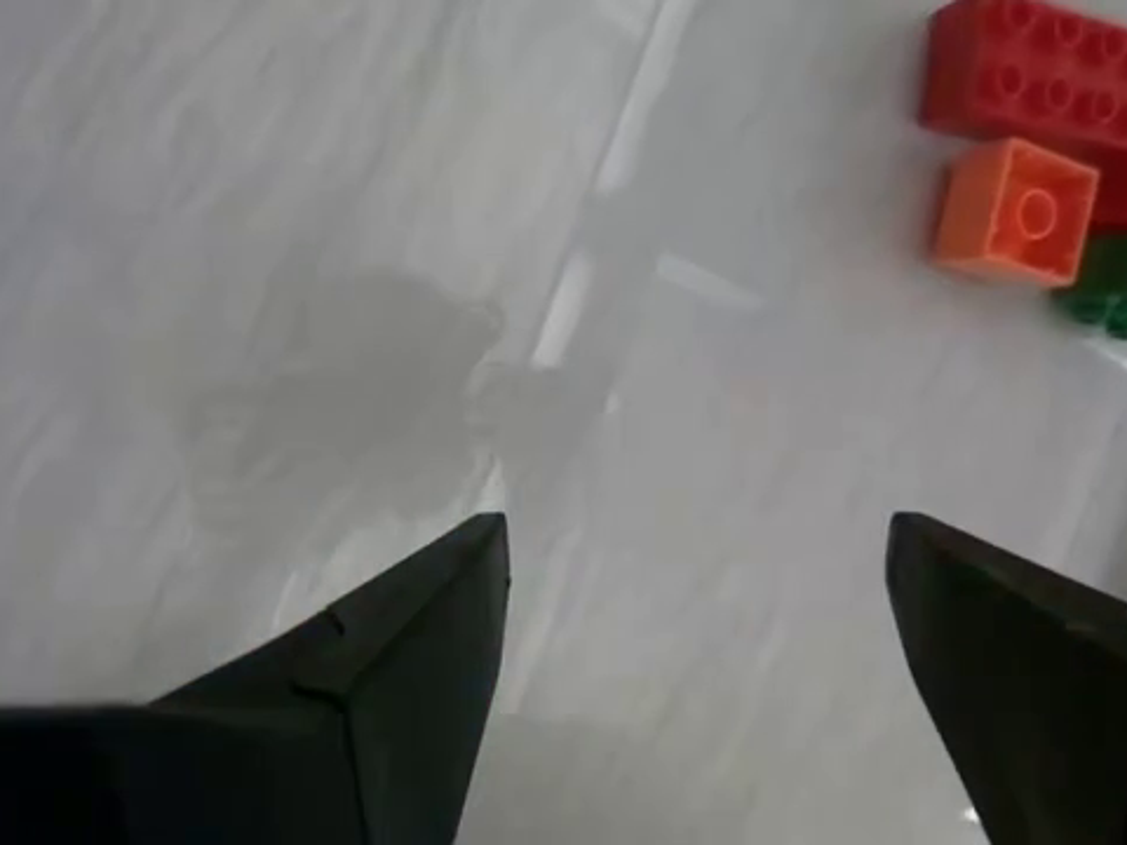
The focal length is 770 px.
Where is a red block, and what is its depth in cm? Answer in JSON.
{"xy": [1043, 73], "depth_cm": 20.5}
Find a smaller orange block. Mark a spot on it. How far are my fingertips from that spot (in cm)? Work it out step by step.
Where the fingertips would meet: at (687, 556), depth ≈ 10.9 cm
Smaller orange block: at (1022, 191), depth ≈ 20.9 cm
Forward = object depth − fingertip depth = 20.9 − 10.9 = 10.0 cm
Right of the fingertips ≈ 10.2 cm
Down from the fingertips ≈ -8.3 cm
Total distance = √(forward² + right² + down²) = √(10.0² + 10.2² + (-8.3)²) = 16.5 cm
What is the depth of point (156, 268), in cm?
16.4
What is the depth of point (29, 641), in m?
0.17
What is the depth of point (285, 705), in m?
0.06
